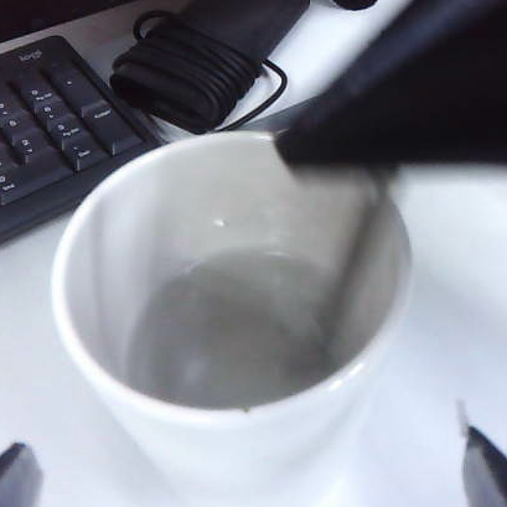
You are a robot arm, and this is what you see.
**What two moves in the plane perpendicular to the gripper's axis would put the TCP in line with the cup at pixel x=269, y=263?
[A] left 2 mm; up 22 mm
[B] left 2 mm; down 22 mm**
B

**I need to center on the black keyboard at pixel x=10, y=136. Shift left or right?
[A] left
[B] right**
A

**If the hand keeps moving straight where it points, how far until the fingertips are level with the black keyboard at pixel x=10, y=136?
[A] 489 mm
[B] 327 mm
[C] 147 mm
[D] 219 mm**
D

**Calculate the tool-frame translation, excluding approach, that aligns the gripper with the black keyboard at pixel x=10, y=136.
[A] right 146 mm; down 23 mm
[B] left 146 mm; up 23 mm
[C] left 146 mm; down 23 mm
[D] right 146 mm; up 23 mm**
C

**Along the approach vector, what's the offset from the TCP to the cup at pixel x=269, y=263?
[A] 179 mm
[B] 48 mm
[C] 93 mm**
C

